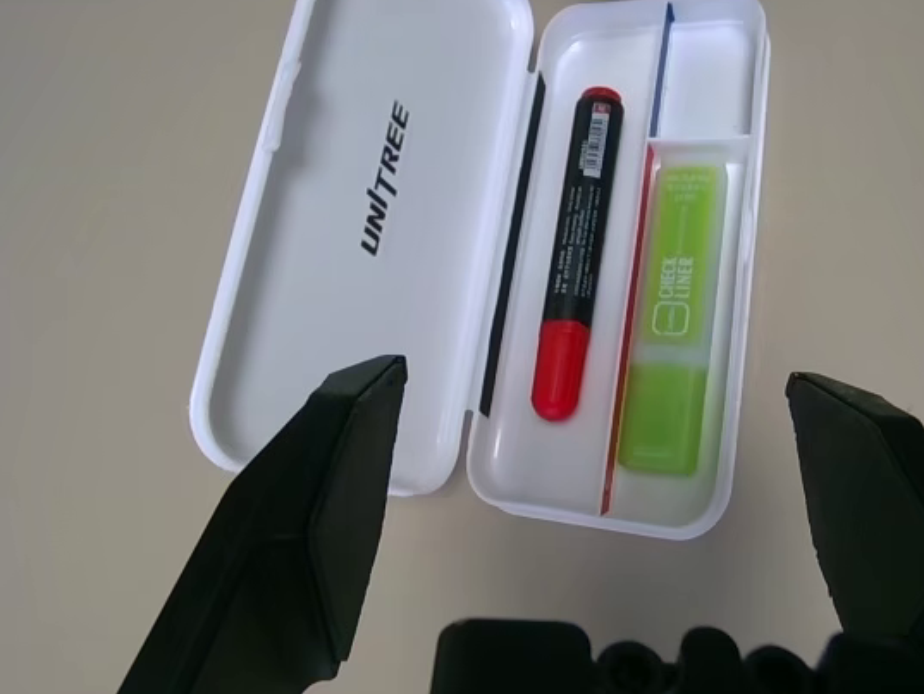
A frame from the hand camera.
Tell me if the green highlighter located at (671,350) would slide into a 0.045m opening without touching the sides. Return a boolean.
true
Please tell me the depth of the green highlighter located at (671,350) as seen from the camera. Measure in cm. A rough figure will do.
22cm
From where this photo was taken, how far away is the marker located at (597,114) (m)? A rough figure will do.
0.25m
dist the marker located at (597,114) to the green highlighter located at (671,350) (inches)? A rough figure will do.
4in
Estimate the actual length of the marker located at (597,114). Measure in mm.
123mm
